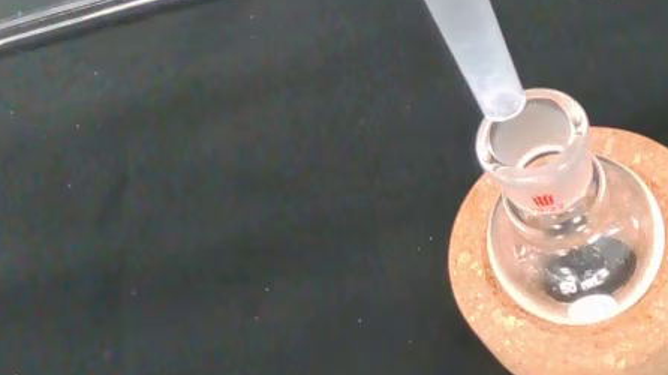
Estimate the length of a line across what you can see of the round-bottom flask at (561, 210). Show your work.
Actual span ≈ 4.6 cm
Endpoints: (493, 269), (617, 163)
Span in the image = √((617 - 493)² + (269 - 163)²) = 163 px
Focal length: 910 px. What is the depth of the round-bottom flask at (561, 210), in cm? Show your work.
Distance from the camera = focal length · actual span / span in the image = 910 · 4.6 / 163 = 25.7 cm
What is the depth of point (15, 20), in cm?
43.9
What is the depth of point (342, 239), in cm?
32.6
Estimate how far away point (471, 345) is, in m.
0.293
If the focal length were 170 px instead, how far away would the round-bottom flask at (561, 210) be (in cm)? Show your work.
Distance from the camera = focal length · actual span / span in the image = 170 · 4.6 / 163 = 4.8 cm
